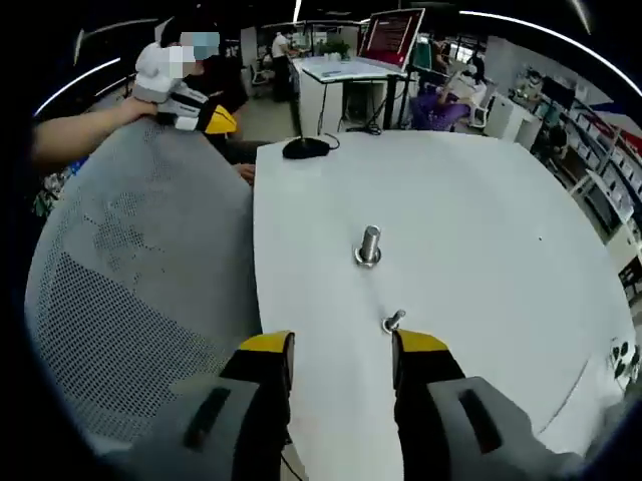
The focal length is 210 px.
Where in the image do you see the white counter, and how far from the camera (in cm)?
(482, 230), 34.1 cm

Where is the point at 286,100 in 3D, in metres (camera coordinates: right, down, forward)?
(-0.893, -2.628, 3.290)

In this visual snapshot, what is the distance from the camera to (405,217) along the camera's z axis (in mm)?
358

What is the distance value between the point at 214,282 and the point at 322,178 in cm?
28.9

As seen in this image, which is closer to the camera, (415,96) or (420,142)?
(420,142)

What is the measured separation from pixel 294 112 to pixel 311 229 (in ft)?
10.53

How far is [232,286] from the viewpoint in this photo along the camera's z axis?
28.5 centimetres

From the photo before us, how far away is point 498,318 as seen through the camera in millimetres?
238

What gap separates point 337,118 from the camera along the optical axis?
1976mm

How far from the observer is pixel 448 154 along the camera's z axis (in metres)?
0.51

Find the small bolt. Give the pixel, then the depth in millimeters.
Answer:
(392,322), 230 millimeters

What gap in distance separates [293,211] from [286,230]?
43 millimetres

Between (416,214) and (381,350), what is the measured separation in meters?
0.24

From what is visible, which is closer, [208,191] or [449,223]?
[208,191]

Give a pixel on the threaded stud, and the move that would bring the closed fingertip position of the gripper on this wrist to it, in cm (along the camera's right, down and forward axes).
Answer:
(368, 246), offset (3.3, -4.8, 13.8)

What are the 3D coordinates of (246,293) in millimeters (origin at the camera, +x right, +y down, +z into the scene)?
(-138, 84, 307)

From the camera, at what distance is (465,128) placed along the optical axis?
2.26 meters

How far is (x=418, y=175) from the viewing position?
0.44 m

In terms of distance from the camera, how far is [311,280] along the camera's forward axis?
0.29 metres

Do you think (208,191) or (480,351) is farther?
(208,191)
